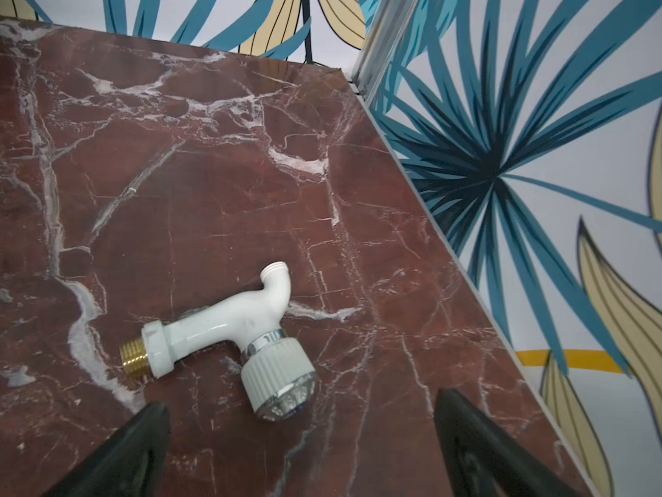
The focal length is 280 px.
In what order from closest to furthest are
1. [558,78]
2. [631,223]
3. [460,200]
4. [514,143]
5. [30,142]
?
[30,142] < [631,223] < [558,78] < [514,143] < [460,200]

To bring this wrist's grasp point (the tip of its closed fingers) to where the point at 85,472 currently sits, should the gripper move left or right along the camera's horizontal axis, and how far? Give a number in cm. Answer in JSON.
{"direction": "left", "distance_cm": 4.7}

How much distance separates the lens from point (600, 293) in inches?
10.15

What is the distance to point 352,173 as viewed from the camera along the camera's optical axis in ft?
1.01

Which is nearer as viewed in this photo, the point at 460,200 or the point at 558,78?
the point at 558,78

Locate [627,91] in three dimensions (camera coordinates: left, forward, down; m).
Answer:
(-0.219, 0.232, -0.110)

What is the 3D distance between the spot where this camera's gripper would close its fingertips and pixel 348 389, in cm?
10.3

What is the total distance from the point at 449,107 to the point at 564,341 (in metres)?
0.27

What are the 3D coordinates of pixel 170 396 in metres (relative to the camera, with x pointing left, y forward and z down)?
(0.090, 0.148, 0.077)

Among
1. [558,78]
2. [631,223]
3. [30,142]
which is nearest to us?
[30,142]

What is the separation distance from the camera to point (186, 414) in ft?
0.48

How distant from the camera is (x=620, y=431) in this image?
10.19 inches

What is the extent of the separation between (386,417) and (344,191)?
18.8cm

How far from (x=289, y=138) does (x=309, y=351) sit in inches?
8.28

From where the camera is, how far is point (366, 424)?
18.3 centimetres

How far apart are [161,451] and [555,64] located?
0.38 m

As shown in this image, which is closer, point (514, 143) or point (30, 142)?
point (30, 142)

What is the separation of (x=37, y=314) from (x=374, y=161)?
12.51 inches

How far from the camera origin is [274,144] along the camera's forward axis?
0.29 meters

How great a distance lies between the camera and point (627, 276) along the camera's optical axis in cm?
24.3

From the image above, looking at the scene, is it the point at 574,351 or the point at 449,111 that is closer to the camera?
the point at 574,351

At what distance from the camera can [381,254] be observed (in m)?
0.26

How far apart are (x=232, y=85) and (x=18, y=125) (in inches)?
7.80

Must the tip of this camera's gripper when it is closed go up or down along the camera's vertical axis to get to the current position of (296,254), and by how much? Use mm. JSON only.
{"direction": "up", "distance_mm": 45}

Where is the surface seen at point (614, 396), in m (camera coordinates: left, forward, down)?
(-0.232, 0.259, 0.114)

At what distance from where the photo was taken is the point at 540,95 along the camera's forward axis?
0.28 meters

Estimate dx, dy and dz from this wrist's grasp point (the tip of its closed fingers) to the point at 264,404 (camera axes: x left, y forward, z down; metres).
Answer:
(0.025, 0.045, 0.025)
